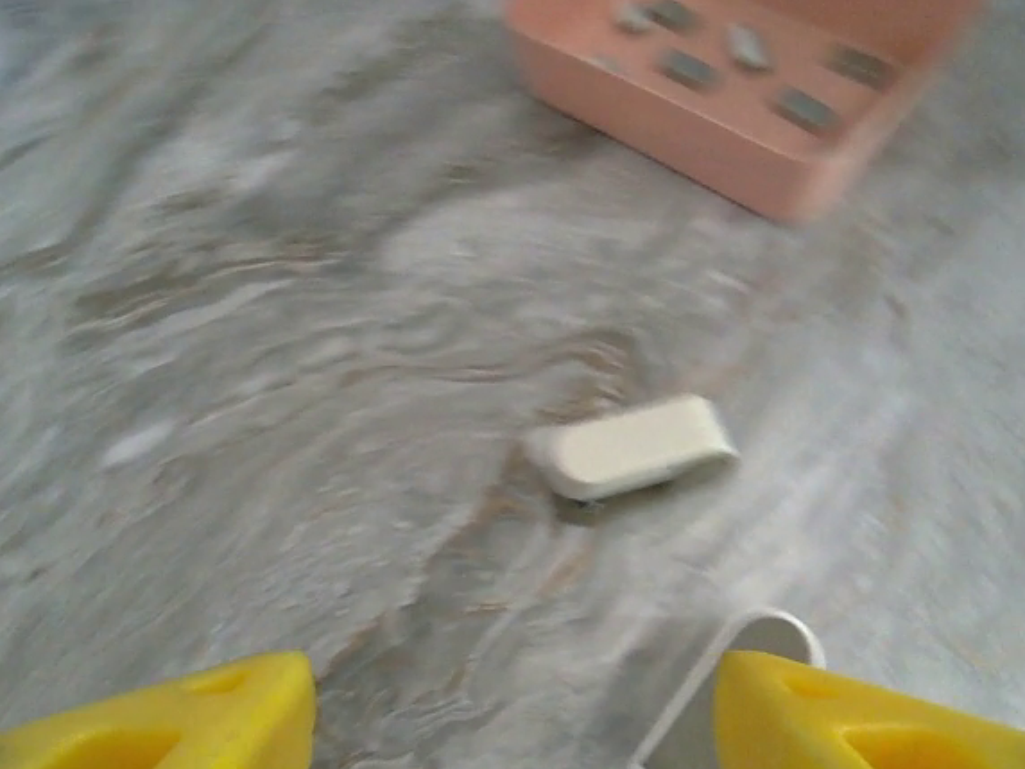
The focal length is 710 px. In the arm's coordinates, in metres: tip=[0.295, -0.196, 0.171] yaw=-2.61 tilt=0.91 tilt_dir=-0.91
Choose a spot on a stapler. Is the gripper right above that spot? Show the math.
Stapler: at (631, 447)
Where the gripper would land: (593, 739)
Gap right in the picture ~ 0.020 m
Gap up in the picture ~ 0.087 m
Picture right, in the arm's axes = (cos(yaw), sin(yaw)) = (cos(-2.61), sin(-2.61)) = (-0.862, -0.507)
Picture up, in the arm's axes = (-sin(yaw), cos(yaw)) = (0.507, -0.862)
Move = gap right * picture right + gap up * picture up = 0.020 * (-0.862, -0.507) + 0.087 * (0.507, -0.862) = (0.027, -0.085) m
New position = tip + move = (0.295, -0.196) + (0.027, -0.085) = (0.322, -0.281) m
Distance to move = sqrt(0.027**2 + (-0.085)**2) = 0.089 m
Lined up (within 0.02 m)? 0.089 >= 0.02, so no
